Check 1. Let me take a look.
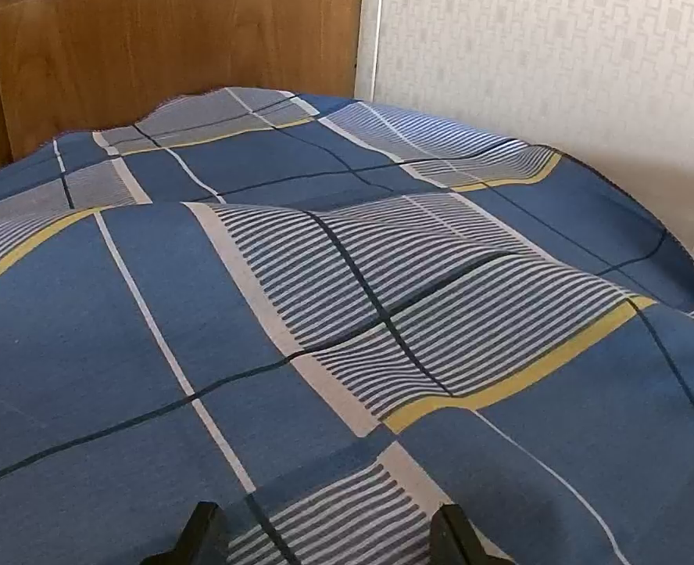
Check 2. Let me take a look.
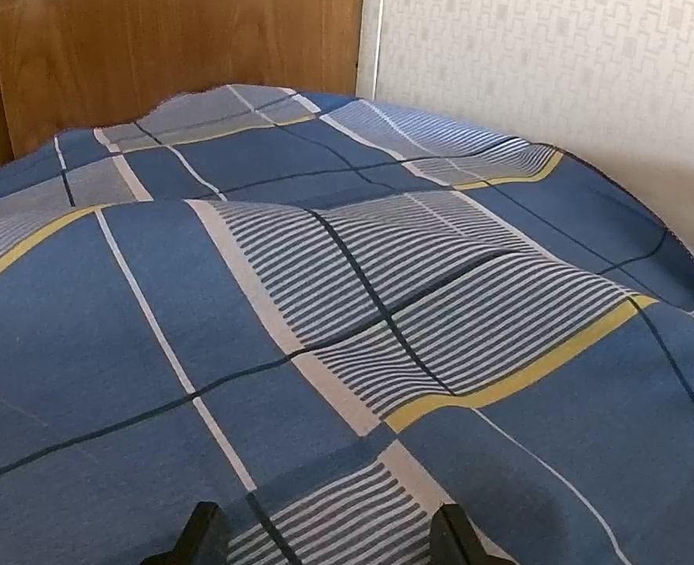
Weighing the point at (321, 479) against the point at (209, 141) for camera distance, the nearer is the point at (321, 479).
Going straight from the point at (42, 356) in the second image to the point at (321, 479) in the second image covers 11.8 centimeters.
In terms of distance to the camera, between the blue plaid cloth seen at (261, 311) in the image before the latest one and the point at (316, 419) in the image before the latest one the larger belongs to the blue plaid cloth seen at (261, 311) in the image before the latest one.
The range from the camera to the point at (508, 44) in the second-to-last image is 38.5 centimeters.
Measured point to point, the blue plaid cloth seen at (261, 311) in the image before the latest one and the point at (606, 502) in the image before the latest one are 13.7 centimeters apart.
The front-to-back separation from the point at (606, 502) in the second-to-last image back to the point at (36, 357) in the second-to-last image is 3.7 centimeters.
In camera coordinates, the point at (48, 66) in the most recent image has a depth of 33.5 centimeters.
